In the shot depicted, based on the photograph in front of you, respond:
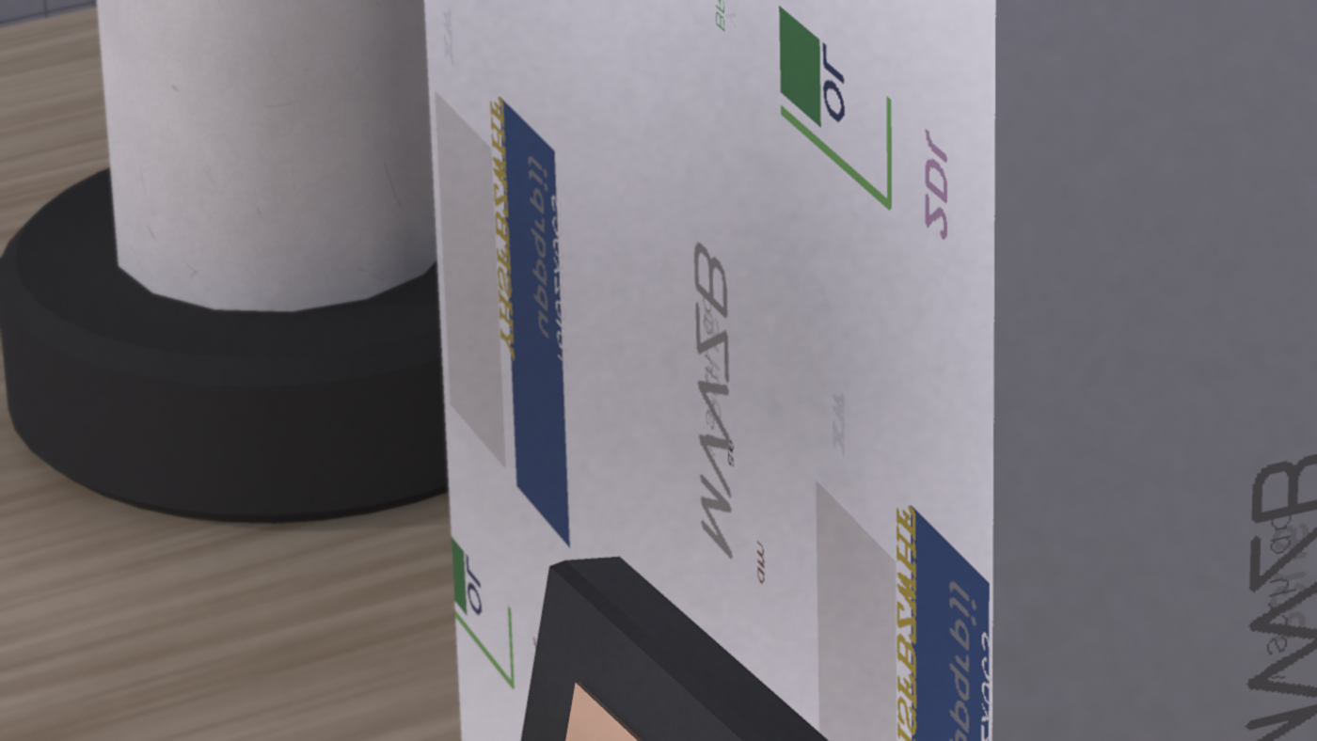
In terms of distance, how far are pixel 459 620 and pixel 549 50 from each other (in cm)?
12.4

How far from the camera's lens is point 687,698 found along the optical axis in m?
0.453

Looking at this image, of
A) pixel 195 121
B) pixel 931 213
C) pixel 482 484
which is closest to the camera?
pixel 931 213

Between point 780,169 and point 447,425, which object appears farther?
point 447,425

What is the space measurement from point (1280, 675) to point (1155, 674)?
0.69 inches

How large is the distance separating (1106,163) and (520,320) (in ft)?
0.575

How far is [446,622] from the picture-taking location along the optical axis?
2.965 feet

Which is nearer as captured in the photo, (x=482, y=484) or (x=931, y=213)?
(x=931, y=213)

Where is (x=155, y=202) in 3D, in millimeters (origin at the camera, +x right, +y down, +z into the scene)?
(-95, -32, 940)

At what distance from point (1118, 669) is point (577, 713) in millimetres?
130

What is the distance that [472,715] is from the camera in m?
0.775

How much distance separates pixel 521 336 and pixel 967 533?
15.2 cm

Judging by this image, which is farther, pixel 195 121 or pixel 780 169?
pixel 195 121

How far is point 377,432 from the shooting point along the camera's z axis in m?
0.931

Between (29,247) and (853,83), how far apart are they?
16.30 inches

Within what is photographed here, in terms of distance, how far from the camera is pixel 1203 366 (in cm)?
57.2

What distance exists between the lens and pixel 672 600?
67.8cm

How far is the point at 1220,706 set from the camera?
0.594 meters

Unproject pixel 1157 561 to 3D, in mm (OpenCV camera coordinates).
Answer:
(58, 22, 581)

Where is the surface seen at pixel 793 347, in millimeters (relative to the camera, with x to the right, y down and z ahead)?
(17, -3, 617)

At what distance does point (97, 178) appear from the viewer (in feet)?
3.277

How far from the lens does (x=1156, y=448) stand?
0.574m

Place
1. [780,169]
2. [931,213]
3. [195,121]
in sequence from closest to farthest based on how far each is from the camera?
[931,213] < [780,169] < [195,121]
